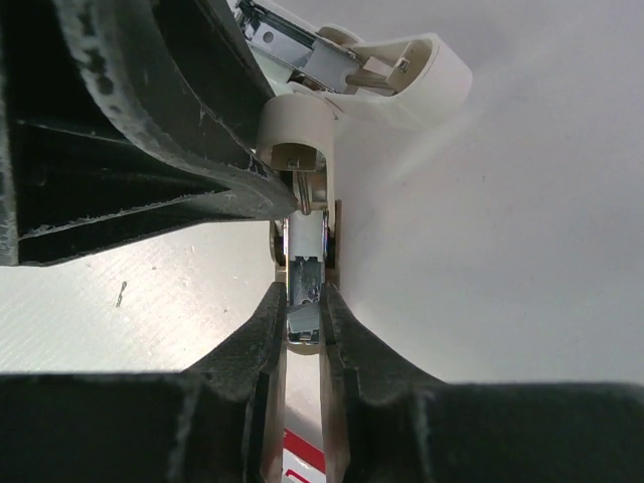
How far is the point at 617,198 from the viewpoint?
178 mm

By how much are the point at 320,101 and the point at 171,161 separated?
0.058 metres

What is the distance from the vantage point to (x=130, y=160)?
0.093 metres

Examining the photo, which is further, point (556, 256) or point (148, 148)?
point (556, 256)

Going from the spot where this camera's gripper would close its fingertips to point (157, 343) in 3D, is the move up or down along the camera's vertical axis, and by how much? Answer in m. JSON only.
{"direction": "down", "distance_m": 0.029}

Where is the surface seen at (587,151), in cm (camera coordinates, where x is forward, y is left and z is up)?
(17.8, -10.8, 3.7)

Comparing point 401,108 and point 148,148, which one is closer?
point 148,148

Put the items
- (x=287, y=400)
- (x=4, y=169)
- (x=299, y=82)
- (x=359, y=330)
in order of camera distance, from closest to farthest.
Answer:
(x=4, y=169)
(x=359, y=330)
(x=299, y=82)
(x=287, y=400)

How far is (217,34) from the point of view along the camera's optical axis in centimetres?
9.9

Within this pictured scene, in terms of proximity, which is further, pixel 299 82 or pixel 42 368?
pixel 42 368

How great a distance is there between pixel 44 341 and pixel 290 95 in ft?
0.554

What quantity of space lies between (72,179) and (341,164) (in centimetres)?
11.2

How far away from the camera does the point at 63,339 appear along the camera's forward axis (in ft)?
0.645

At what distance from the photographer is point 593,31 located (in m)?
0.174

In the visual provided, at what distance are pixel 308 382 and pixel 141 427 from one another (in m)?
0.169

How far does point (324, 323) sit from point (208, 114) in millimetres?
54

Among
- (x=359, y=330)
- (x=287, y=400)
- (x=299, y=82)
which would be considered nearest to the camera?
(x=359, y=330)

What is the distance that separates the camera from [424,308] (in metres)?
0.187

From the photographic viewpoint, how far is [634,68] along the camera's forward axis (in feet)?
0.571

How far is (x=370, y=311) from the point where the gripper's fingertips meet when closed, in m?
0.049

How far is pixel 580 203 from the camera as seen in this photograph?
0.589ft

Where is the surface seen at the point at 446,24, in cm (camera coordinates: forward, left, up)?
(17.6, -5.0, 8.8)

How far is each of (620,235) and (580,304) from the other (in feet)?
0.106

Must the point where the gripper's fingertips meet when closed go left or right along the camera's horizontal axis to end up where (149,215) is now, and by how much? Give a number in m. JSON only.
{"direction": "left", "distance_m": 0.041}

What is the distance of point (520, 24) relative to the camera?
175mm

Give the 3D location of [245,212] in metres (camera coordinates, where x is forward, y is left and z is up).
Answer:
(0.132, 0.024, 0.009)

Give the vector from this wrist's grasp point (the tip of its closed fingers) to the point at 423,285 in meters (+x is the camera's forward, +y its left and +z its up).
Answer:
(0.036, -0.049, -0.001)
